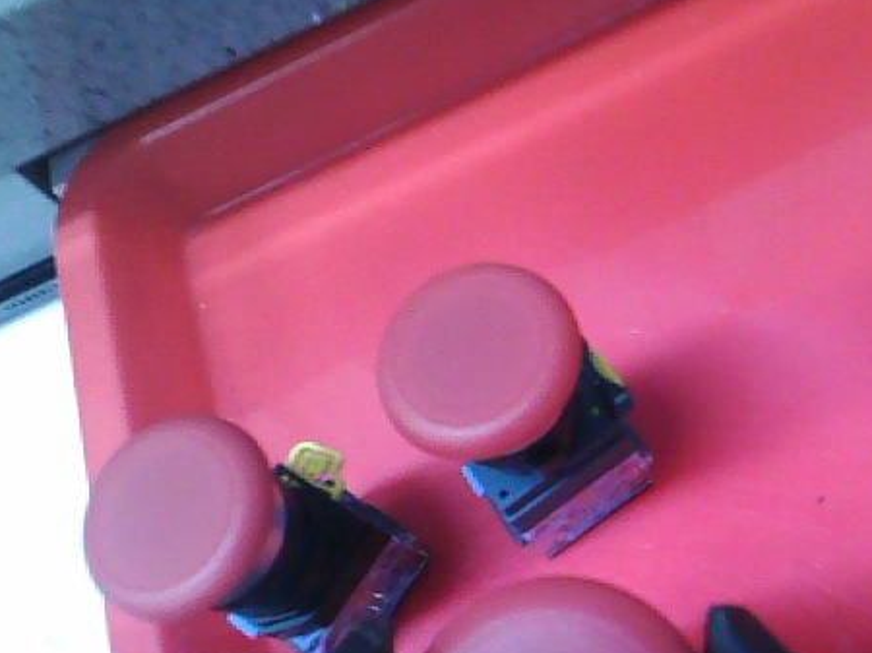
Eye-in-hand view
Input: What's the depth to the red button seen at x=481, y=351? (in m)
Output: 0.173
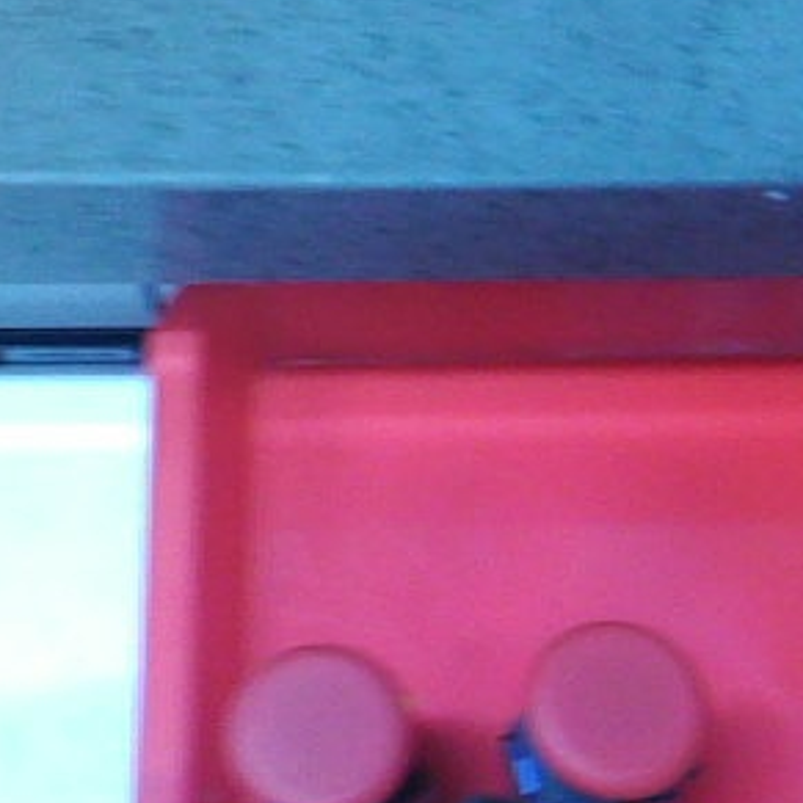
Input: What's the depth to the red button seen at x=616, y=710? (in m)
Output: 0.278
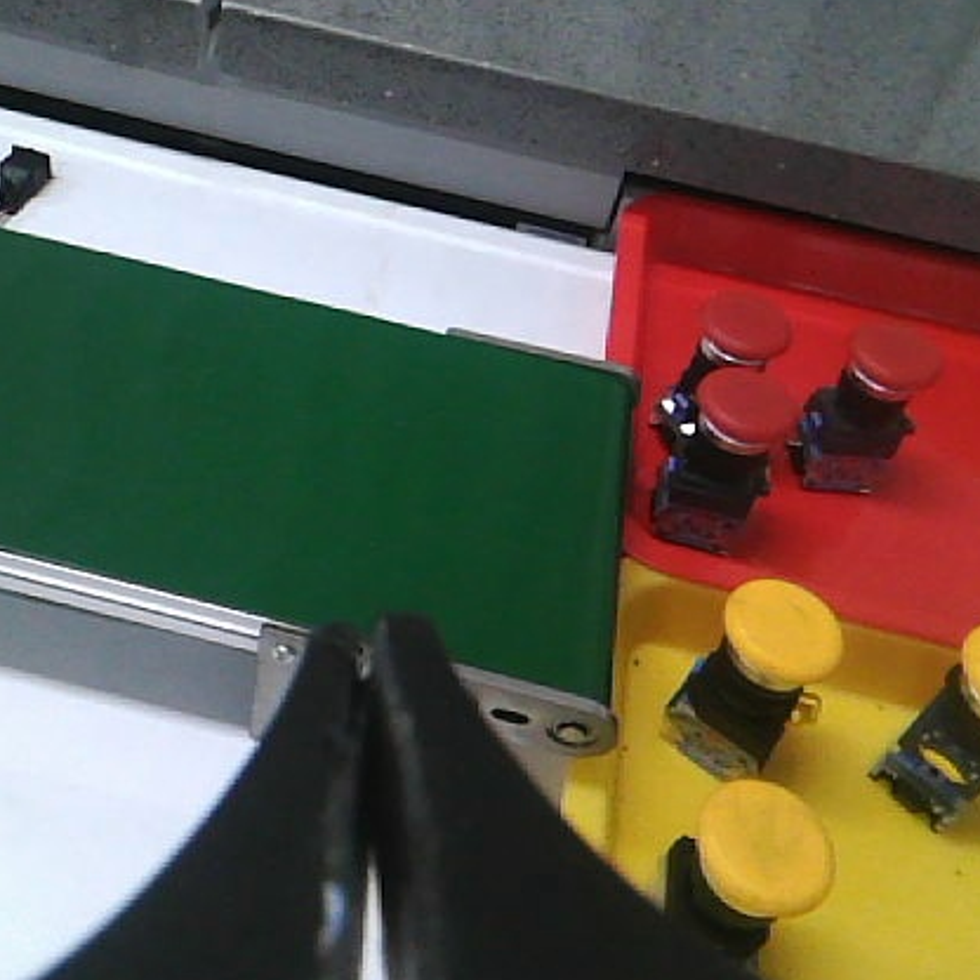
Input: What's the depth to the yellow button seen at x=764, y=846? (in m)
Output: 0.320
